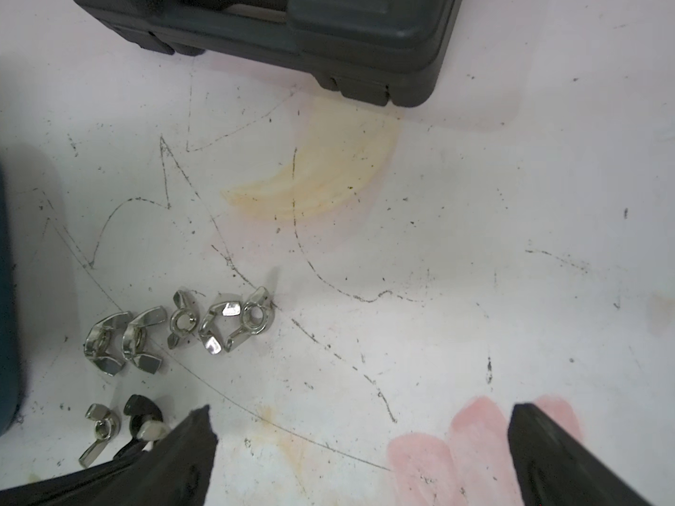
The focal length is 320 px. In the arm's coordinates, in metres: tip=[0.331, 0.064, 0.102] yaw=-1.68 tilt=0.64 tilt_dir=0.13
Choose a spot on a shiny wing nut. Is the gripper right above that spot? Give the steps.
Shiny wing nut: at (154, 316)
Going straight down, the gripper lands at: (389, 363)
Error right in the picture: about -0.152 m
Error up in the picture: about 0.023 m
Picture right, in the arm's axes = (cos(yaw), sin(yaw)) = (cos(-1.68), sin(-1.68)) = (-0.109, -0.994)
Picture up, in the arm's axes = (-sin(yaw), cos(yaw)) = (0.994, -0.109)
Move = error right * picture right + error up * picture up = -0.152 * (-0.109, -0.994) + 0.023 * (0.994, -0.109) = (0.039, 0.149) m
Goal = tip + move = (0.331, 0.064) + (0.039, 0.149) = (0.370, 0.213) m
Length of the move = sqrt(0.039^2 + 0.149^2) = 0.154 m
Lined up (within 0.02 m)? 0.154 >= 0.02, so no
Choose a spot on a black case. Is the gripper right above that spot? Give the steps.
Black case: at (356, 24)
Going straight down, the gripper lands at: (389, 363)
Error right in the picture: about -0.007 m
Error up in the picture: about 0.143 m
Picture right, in the arm's axes = (cos(yaw), sin(yaw)) = (cos(-1.68), sin(-1.68)) = (-0.109, -0.994)
Picture up, in the arm's axes = (-sin(yaw), cos(yaw)) = (0.994, -0.109)
Move = error right * picture right + error up * picture up = -0.007 * (-0.109, -0.994) + 0.143 * (0.994, -0.109) = (0.143, -0.009) m
Goal = tip + move = (0.331, 0.064) + (0.143, -0.009) = (0.474, 0.055) m
Length of the move = sqrt(0.143^2 + (-0.009)^2) = 0.143 m
Lined up (within 0.02 m)? 0.143 >= 0.02, so no
